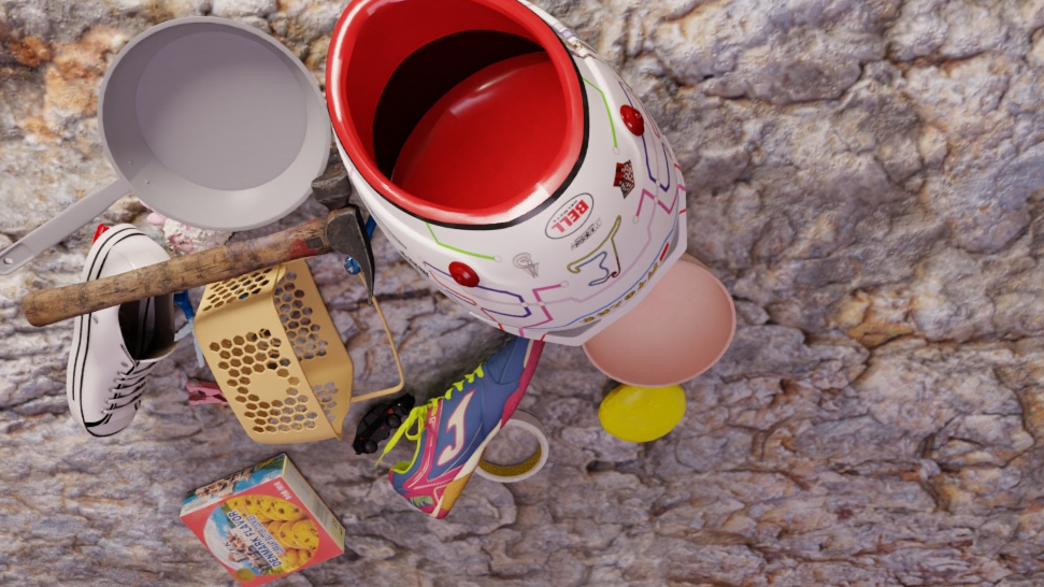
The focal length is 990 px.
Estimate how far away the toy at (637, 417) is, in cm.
106.1
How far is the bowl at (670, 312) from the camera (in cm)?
98.1
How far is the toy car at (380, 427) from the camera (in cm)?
108.9
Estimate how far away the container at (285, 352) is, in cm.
98.5
